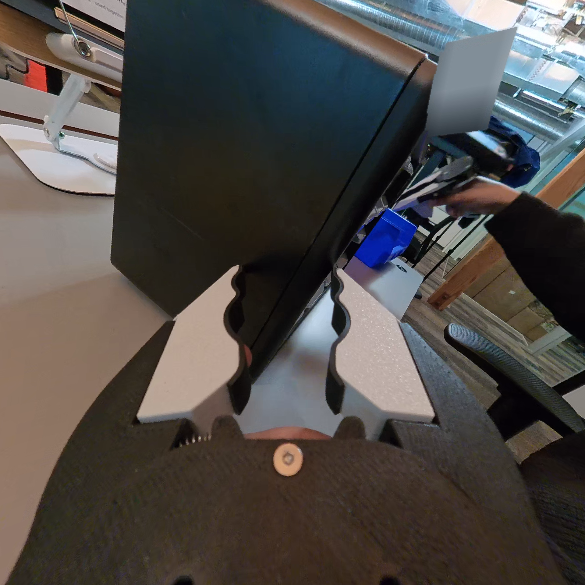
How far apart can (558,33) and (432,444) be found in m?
5.29

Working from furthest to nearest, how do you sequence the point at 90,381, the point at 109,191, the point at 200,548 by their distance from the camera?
the point at 109,191, the point at 90,381, the point at 200,548

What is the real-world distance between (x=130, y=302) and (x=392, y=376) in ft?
0.72

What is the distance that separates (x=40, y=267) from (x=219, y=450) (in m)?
0.24

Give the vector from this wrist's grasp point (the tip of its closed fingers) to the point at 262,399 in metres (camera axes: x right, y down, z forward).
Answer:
(-0.024, 0.102, 0.047)

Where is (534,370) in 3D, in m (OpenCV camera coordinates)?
(2.721, 0.876, 2.763)

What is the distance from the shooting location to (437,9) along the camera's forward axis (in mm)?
3510

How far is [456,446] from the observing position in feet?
0.18

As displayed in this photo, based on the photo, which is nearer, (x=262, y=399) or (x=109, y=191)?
(x=262, y=399)

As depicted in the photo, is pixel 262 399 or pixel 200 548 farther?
pixel 262 399

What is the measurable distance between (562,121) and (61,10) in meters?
6.56

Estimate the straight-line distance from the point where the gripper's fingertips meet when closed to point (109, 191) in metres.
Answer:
0.30

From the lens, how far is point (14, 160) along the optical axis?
0.917ft

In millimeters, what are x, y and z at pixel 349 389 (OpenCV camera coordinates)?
(16, 27, 69)

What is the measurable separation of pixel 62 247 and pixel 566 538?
1.566 ft

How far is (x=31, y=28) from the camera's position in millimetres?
190

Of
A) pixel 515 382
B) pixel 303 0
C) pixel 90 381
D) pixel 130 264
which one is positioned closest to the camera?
pixel 303 0

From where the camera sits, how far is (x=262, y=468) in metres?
0.05

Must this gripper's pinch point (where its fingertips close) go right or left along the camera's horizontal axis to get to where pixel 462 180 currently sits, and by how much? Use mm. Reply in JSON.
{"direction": "right", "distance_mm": 303}

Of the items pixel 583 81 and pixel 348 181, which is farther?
pixel 583 81

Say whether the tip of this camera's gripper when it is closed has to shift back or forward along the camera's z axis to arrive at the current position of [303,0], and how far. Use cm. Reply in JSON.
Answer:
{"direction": "back", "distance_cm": 6.2}

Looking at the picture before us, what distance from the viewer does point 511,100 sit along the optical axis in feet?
14.34

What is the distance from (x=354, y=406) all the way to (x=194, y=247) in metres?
0.13

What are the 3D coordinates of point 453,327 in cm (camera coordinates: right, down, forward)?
(28.4, 6.2, 43.2)

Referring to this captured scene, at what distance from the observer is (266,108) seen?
0.10m

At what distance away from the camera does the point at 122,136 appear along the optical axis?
0.497 feet

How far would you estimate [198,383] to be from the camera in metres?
0.07
